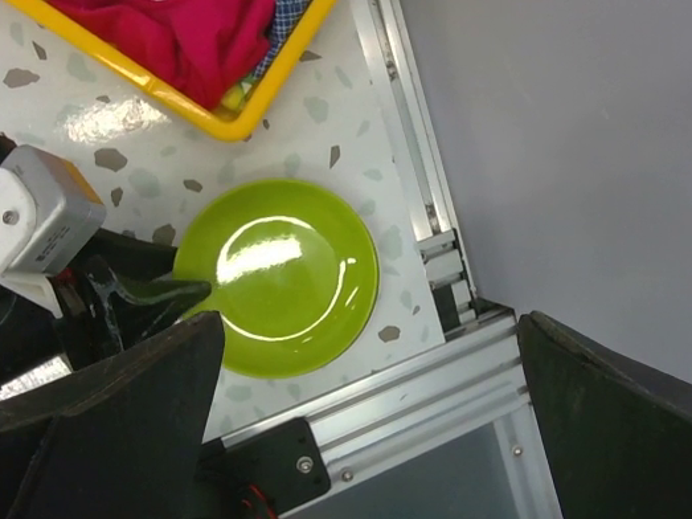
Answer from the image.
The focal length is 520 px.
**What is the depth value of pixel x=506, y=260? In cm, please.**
43.6 cm

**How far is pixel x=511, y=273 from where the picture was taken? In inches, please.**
17.1 in

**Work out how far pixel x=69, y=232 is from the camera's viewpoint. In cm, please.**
23.1 cm

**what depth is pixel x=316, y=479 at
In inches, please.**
17.3 in

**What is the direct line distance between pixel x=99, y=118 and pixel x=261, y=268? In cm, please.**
15.3 cm

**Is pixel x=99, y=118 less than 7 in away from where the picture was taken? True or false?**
false

